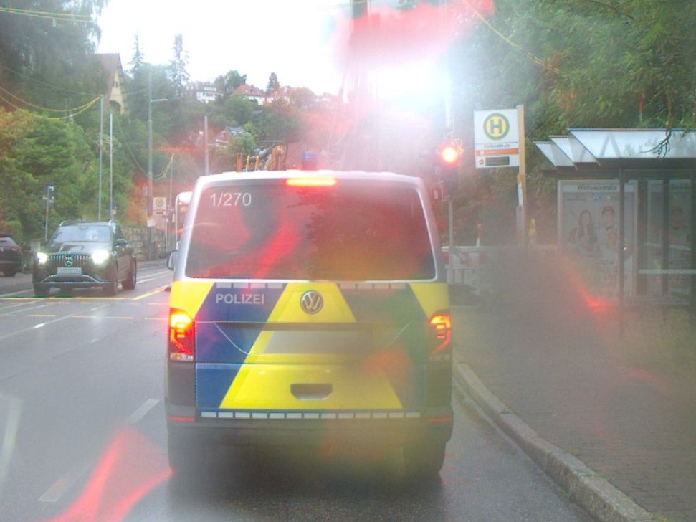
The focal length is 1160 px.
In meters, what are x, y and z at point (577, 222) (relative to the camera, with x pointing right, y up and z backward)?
(3.76, 0.60, -19.27)

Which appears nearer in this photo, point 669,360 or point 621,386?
point 621,386

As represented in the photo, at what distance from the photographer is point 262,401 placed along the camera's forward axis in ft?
22.8

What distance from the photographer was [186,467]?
275 inches

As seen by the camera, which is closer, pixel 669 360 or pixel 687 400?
pixel 687 400

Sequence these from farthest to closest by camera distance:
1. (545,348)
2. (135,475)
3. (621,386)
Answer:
(545,348) → (621,386) → (135,475)

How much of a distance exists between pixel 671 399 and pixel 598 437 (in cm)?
210

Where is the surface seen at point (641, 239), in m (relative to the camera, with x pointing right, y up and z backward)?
(4.82, 0.34, -19.34)

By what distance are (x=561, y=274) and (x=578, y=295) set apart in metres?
0.44

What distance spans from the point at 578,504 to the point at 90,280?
21828mm

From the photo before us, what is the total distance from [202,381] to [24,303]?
729 inches

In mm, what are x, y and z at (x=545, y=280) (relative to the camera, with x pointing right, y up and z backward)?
(3886, -354, -23053)

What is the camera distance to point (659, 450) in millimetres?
7993

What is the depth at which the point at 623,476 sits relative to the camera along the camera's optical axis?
7.14 meters

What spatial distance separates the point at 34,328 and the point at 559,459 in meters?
12.5

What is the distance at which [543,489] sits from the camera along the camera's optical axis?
7.52m

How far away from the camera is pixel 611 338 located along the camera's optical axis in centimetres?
1578

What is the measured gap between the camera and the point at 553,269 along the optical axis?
23.6 metres

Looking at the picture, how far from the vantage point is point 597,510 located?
6855 mm

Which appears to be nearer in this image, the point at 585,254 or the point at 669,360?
the point at 669,360

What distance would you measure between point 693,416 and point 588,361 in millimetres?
3906

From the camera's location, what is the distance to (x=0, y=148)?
102 ft

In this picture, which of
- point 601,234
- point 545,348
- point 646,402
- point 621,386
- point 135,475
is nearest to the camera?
point 135,475
